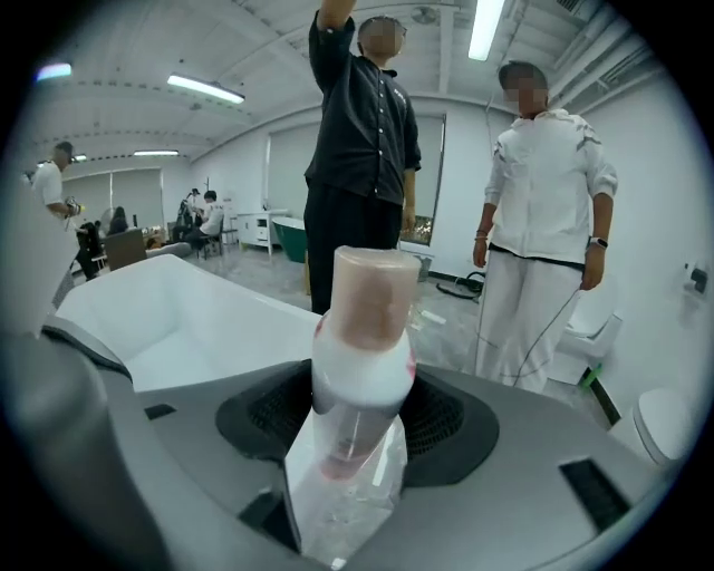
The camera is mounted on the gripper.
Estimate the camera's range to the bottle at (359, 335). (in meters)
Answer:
0.06
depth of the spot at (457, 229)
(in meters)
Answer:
2.13
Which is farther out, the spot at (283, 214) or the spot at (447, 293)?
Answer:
spot at (283, 214)
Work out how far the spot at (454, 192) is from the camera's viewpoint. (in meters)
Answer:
2.00
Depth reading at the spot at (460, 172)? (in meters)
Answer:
1.88
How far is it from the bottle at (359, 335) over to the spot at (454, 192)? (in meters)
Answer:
2.69
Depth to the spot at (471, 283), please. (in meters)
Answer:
2.09
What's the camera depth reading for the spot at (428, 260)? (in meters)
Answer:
2.15
